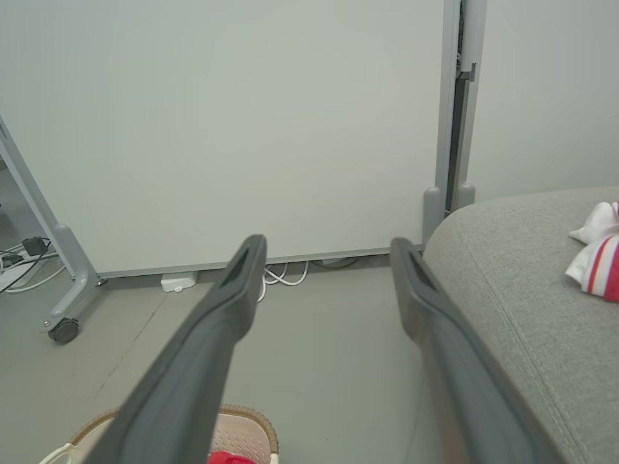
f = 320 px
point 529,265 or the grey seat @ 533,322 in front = grey seat @ 533,322
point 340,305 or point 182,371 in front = point 182,371
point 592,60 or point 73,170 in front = point 592,60
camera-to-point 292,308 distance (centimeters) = 80
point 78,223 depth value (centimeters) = 85
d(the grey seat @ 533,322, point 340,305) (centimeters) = 56
